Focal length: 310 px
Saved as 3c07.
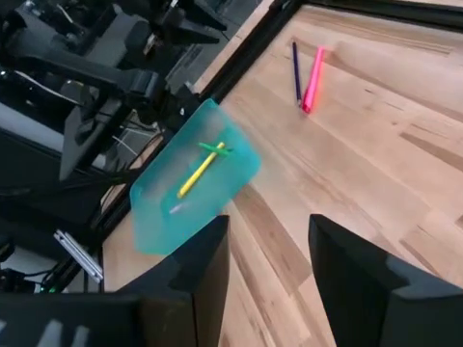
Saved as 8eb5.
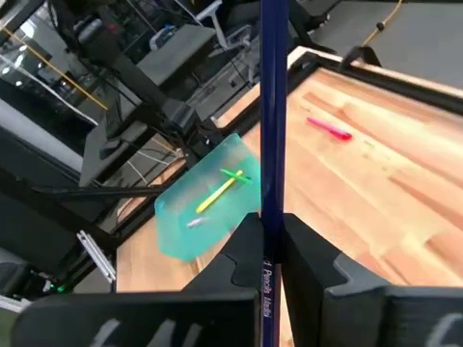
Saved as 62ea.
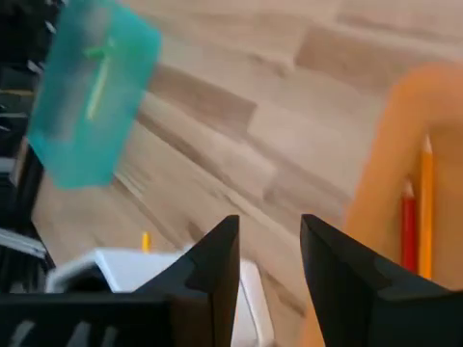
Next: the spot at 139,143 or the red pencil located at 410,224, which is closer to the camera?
The red pencil located at 410,224.
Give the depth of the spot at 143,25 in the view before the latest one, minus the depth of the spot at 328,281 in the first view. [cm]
315.2 centimetres.
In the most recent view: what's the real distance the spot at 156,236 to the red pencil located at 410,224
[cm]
28.8 centimetres.
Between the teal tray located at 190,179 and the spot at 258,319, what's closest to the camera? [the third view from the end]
The spot at 258,319.
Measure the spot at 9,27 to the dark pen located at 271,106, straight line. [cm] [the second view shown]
382.1 centimetres.
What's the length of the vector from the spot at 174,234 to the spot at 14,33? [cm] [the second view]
336.1 centimetres.
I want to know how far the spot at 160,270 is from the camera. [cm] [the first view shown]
6.6 centimetres.
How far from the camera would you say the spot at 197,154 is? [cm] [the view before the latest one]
81.4 centimetres.
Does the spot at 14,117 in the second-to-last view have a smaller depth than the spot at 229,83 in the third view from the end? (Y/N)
N.
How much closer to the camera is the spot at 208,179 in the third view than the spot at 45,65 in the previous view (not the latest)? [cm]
292.2 centimetres.
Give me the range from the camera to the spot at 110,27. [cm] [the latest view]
50.2 centimetres.
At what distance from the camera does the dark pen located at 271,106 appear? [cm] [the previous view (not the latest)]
8.5 centimetres.
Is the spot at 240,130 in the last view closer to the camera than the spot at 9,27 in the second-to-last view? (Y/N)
Y.
